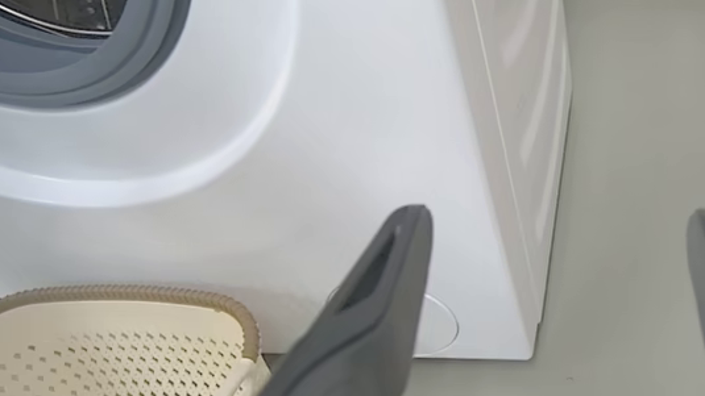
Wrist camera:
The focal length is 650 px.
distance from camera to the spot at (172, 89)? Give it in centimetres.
45.0 centimetres.
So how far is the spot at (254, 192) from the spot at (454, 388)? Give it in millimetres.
243 millimetres.
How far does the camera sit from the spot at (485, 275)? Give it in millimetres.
462 millimetres.
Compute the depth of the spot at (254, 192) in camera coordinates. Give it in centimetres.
46.7 centimetres.
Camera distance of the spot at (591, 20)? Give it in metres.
0.890 metres.
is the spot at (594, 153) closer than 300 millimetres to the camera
No.
